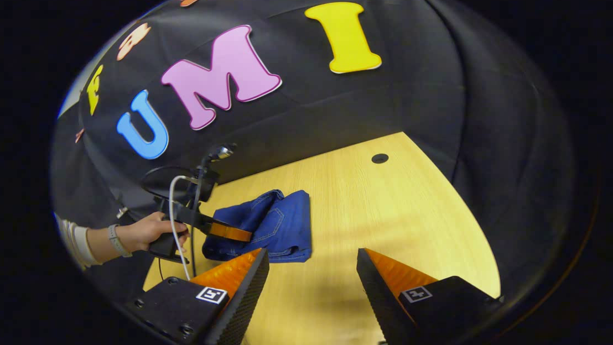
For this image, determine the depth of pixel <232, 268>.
The camera sees pixel <232, 268> at a depth of 4.0 inches.
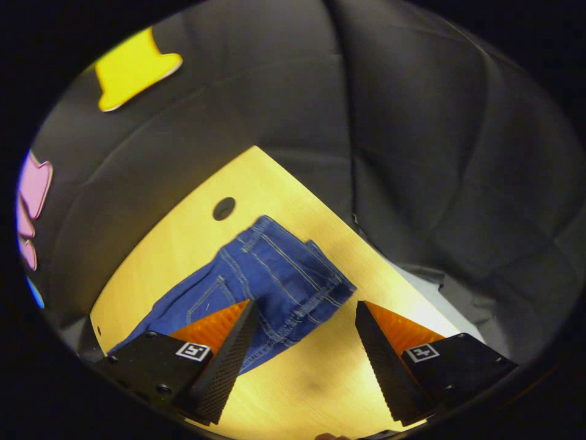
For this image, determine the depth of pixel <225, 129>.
The camera sees pixel <225, 129> at a depth of 13.4 inches.
